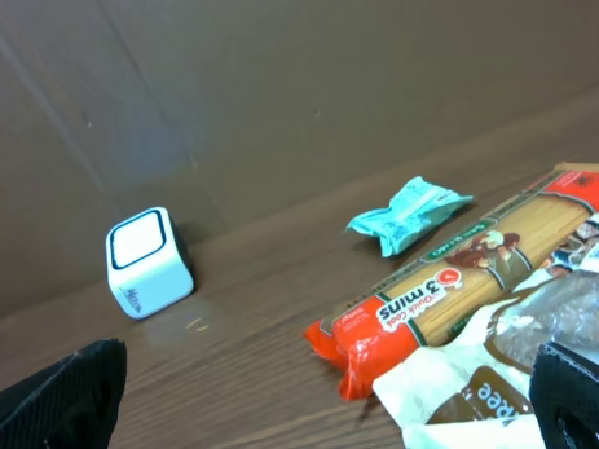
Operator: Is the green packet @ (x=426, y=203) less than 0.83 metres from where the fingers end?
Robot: Yes.
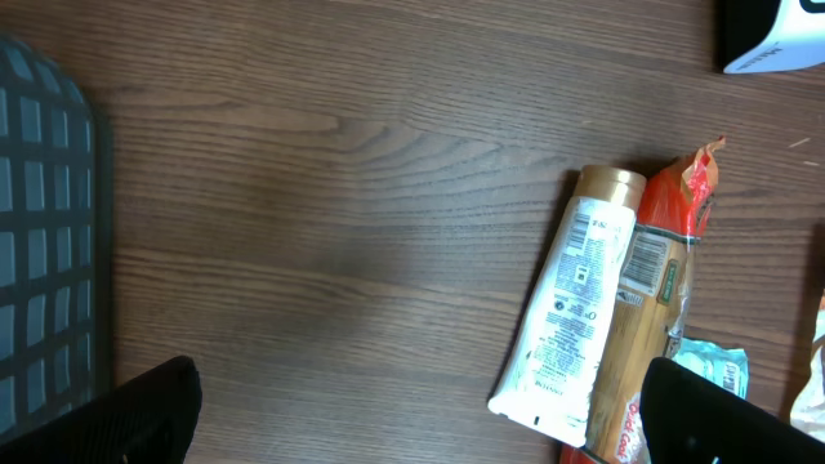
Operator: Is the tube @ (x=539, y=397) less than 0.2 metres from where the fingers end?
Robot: No.
